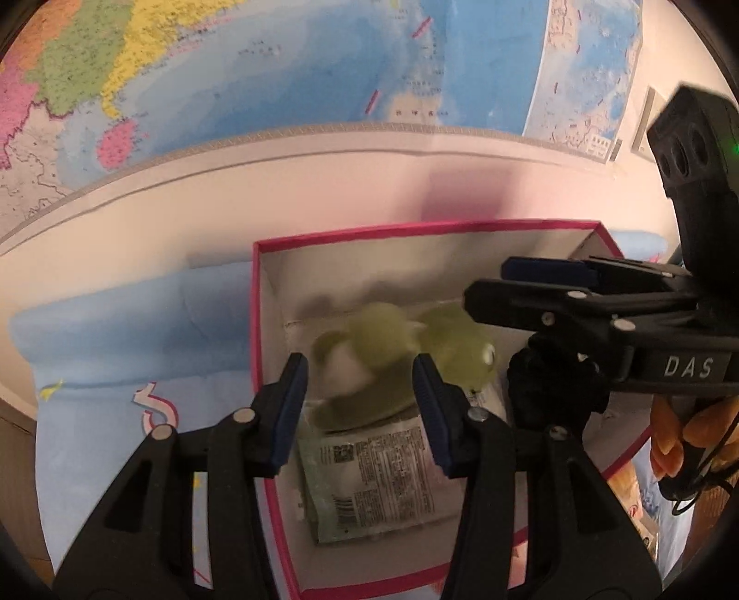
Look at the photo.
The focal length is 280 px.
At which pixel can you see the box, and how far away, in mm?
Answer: <415, 228>, 150 millimeters
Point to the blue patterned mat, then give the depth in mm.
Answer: <115, 323>, 183 millimeters
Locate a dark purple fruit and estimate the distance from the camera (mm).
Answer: Dark purple fruit not found.
